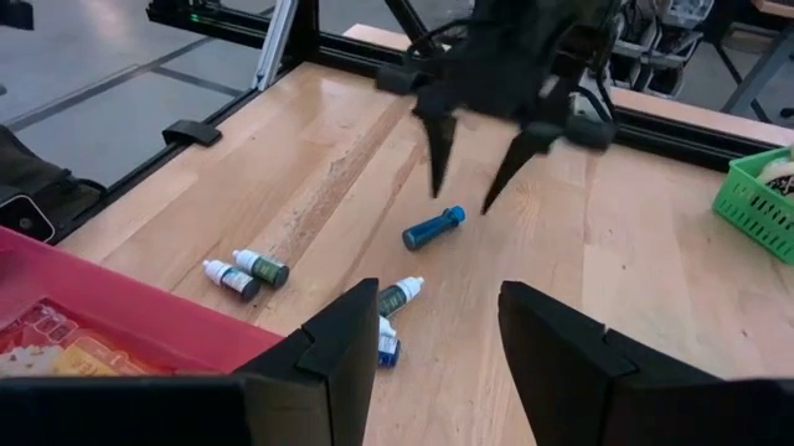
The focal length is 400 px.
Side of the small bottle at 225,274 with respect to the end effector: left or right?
Left
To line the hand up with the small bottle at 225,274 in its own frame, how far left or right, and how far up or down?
Left 141mm, then down 84mm
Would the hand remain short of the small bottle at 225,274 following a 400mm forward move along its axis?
No
